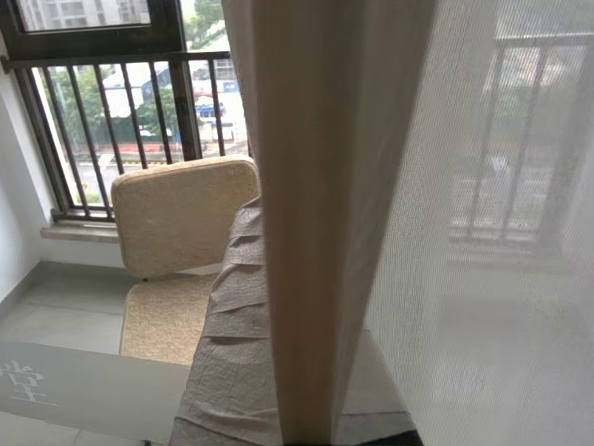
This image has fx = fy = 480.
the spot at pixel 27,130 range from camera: 203.4 centimetres
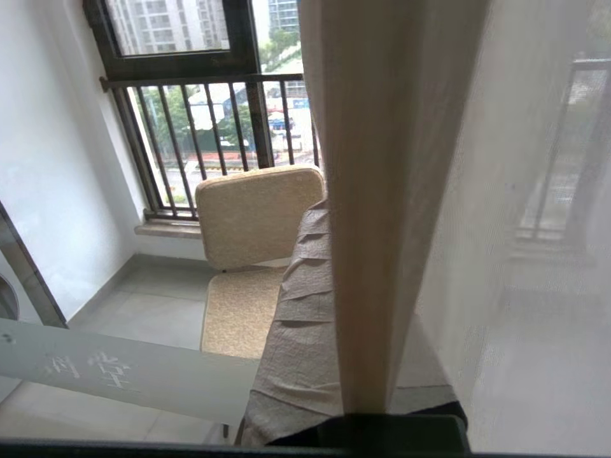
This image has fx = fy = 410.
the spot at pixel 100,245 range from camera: 219.2 centimetres
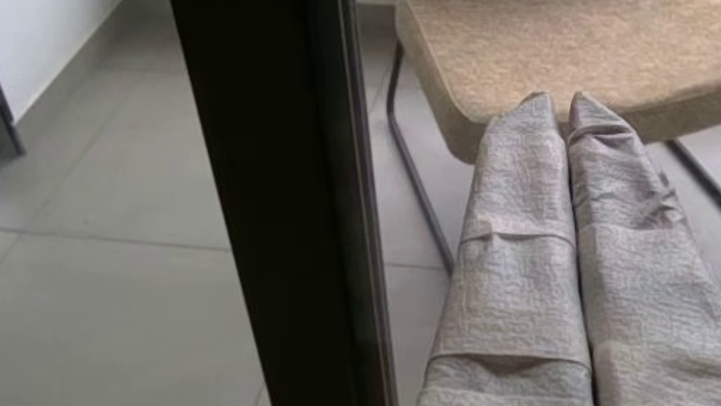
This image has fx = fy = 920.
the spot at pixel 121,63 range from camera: 223.5 centimetres
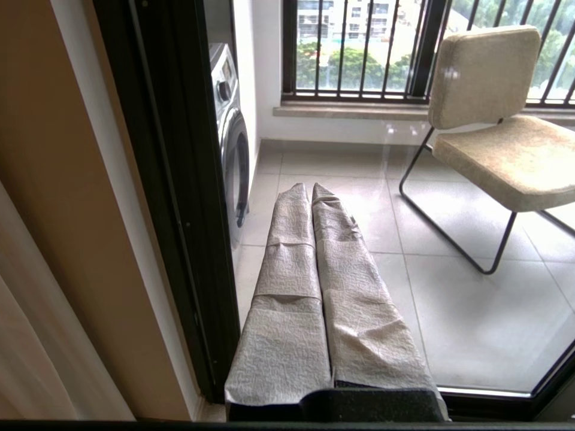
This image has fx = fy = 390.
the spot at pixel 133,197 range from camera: 61.7 centimetres
